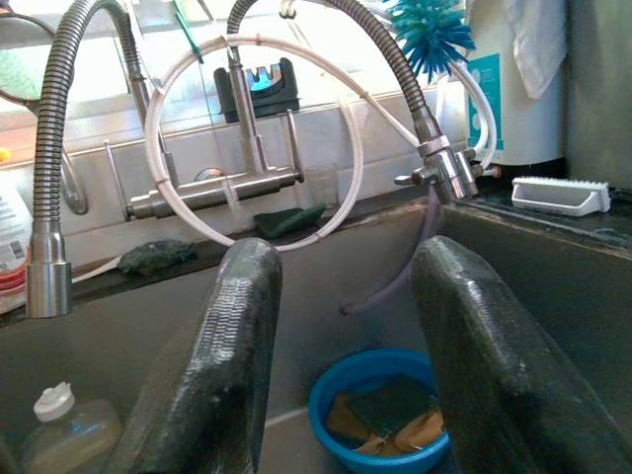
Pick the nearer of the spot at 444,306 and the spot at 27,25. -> From the camera's viewpoint, the closer of the spot at 444,306 and the spot at 27,25 is the spot at 444,306.
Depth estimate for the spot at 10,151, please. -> The spot at 10,151 sits 0.388 m from the camera.
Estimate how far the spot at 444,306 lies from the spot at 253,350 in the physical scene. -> Going straight from the spot at 253,350 to the spot at 444,306 covers 0.040 m.
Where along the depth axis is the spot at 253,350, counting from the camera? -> The spot at 253,350 sits 0.063 m from the camera.
